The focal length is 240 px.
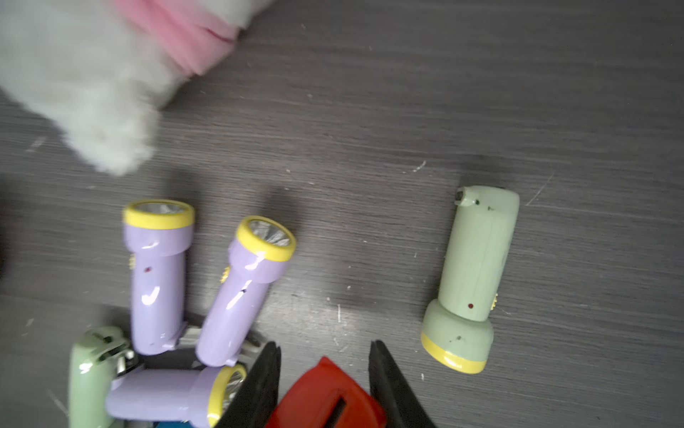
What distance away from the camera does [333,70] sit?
187 mm

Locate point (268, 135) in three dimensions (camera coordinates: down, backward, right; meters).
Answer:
(-0.062, -0.199, -0.050)

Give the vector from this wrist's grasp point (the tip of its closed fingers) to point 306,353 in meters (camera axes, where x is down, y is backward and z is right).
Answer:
(0.070, -0.130, -0.022)

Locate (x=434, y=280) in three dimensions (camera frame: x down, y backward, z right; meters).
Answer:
(0.051, -0.202, 0.089)

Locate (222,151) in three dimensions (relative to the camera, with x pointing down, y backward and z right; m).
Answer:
(-0.051, -0.205, -0.091)

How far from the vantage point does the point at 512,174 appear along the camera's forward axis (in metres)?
0.184

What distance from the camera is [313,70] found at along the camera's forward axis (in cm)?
18.8

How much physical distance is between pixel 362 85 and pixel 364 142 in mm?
40

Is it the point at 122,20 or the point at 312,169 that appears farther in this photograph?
the point at 312,169

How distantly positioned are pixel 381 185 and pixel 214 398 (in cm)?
21.0

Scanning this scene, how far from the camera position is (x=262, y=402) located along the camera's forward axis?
68 millimetres

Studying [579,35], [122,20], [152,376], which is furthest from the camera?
[152,376]

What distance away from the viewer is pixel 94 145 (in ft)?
0.445

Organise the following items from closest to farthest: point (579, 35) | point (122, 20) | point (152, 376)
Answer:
point (122, 20)
point (579, 35)
point (152, 376)

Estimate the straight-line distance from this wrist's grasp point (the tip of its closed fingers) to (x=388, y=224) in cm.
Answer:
12.3

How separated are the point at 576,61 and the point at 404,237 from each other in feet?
0.544

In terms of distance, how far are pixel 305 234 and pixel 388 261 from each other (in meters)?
0.074

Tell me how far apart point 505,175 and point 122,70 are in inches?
9.87

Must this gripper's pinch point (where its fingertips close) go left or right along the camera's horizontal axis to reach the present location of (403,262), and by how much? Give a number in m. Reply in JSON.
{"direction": "right", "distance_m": 0.062}

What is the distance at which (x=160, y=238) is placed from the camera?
0.578ft

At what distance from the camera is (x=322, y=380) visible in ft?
0.278

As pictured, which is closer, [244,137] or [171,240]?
[171,240]

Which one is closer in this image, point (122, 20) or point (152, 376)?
point (122, 20)

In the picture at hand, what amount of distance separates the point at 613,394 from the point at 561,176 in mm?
178

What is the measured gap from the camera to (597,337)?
19.5 centimetres

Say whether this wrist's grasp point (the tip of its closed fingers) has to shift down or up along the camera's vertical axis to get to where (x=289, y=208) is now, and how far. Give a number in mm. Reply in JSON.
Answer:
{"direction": "up", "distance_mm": 57}

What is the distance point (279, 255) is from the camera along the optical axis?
17.0 cm
